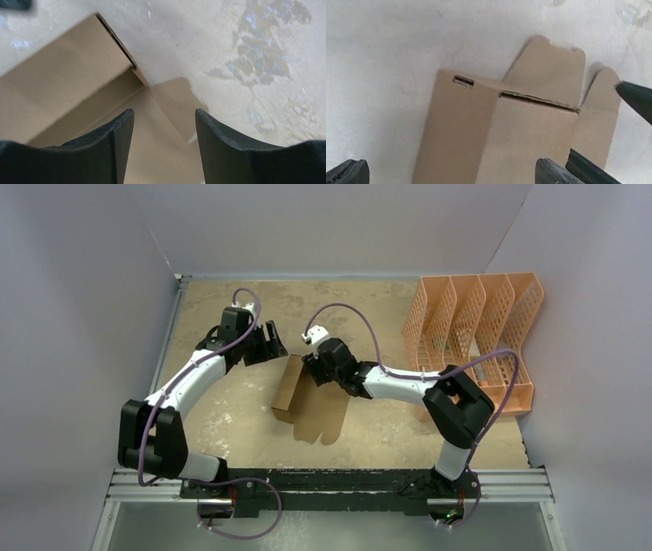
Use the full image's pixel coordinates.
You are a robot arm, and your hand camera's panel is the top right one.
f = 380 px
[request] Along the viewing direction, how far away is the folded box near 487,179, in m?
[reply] Close to 0.184 meters.
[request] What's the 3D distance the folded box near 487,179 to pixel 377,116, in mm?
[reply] Somewhere around 98 millimeters.
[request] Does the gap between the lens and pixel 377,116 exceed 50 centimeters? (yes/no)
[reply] no
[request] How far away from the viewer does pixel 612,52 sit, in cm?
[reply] Somewhere near 34.7 centimeters.
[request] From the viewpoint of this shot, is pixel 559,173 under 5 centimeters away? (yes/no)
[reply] no
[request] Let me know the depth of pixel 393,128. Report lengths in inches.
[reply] The depth is 9.9 inches.
